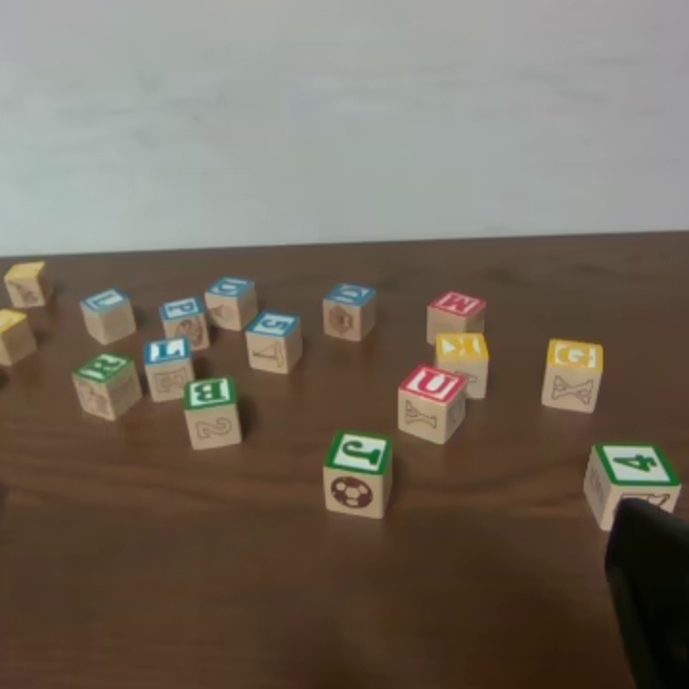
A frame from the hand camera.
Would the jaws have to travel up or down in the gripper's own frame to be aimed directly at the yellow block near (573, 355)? Down.
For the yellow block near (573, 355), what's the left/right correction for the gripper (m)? Right by 0.174 metres.
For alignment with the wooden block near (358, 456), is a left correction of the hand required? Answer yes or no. No.
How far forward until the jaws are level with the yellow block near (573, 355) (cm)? 26.2 centimetres.
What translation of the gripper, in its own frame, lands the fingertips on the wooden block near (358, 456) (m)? Right by 0.039 metres / down by 0.112 metres / forward by 0.189 metres.
